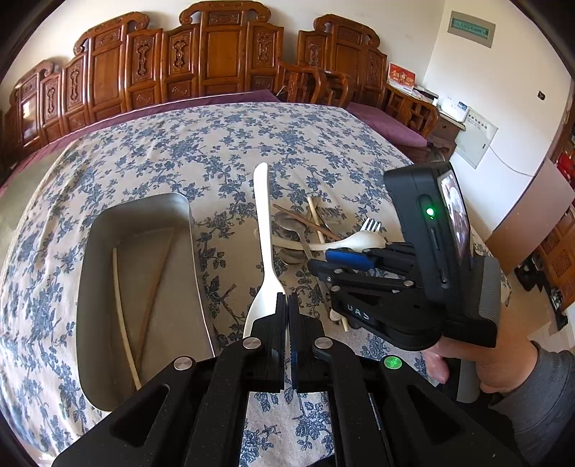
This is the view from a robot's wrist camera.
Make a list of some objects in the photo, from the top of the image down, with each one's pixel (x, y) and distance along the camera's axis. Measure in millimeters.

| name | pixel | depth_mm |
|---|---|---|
| purple seat cushion | [396, 133] | 923 |
| wooden side table | [443, 136] | 1185 |
| metal spoon | [281, 219] | 287 |
| white plastic fork | [370, 224] | 303 |
| gray metal tray | [139, 230] | 231 |
| metal spoon | [289, 257] | 252 |
| wooden chopstick | [155, 282] | 203 |

